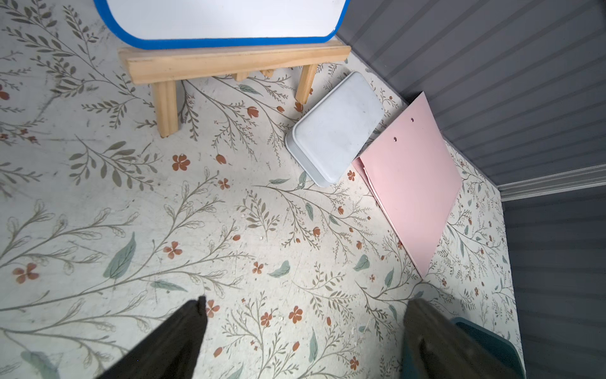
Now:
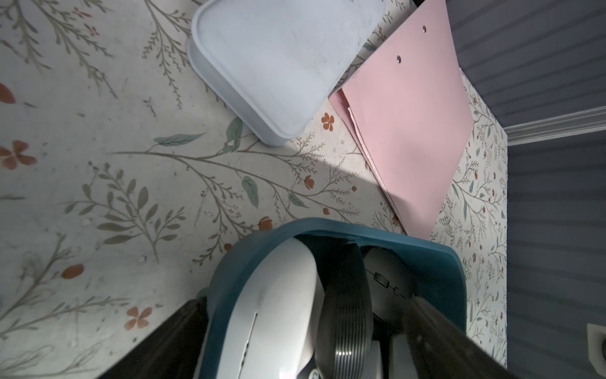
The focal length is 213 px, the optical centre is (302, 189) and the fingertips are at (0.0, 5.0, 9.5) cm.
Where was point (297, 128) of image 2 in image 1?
[336, 177]
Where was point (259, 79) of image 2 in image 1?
[319, 153]
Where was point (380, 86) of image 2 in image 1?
[383, 155]
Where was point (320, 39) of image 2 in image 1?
[347, 132]
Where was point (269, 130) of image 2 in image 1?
[322, 178]
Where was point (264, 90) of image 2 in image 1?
[321, 158]
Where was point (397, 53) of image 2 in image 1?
[394, 135]
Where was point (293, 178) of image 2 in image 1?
[331, 207]
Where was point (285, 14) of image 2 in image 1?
[331, 122]
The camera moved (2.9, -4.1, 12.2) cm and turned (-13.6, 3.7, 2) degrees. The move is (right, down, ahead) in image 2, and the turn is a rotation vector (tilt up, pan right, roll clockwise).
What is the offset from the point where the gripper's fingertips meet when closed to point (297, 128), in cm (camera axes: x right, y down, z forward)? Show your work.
Match in image 1: (336, 177)
Lens distortion: small
Without the rotation = (336, 177) rotated by (13.6, -3.7, -2) degrees = (322, 124)
Shift in x = 322 - 297 = 25 px
Pixels from centre = 322 - 302 = 20 px
Depth = (focal length * move right - pixels from centre * move ahead) / shift = (213 * 2.9 - 20 * 12.2) / 25 = (617.7 - 244) / 25 = 373.7 / 25 = 14.9 cm
Right of the camera ≈ -0.4 cm
Down from the camera ≈ -4.1 cm
Offset = (right, down, depth) - fingertips = (-0.4, -4.1, 14.9) - (0.0, 5.0, 9.5) = (-0.4, -9.1, 5.4) cm
If I closed now, would that point be between the fingertips? no
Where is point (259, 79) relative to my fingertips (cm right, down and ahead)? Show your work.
Match in image 1: (319, 153)
Lens distortion: small
Without the rotation = (319, 153) rotated by (13.6, -3.7, -2) degrees = (304, 98)
Shift in x = 304 - 259 = 45 px
Pixels from centre = 304 - 302 = 2 px
Depth = (focal length * move right - pixels from centre * move ahead) / shift = (213 * 2.9 - 2 * 12.2) / 45 = (617.7 - 24.4) / 45 = 593.3 / 45 = 13.2 cm
Right of the camera ≈ -2.7 cm
Down from the camera ≈ -6.4 cm
Offset = (right, down, depth) - fingertips = (-2.7, -6.4, 13.2) - (0.0, 5.0, 9.5) = (-2.7, -11.4, 3.7) cm
If I closed now, would that point be between the fingertips? no
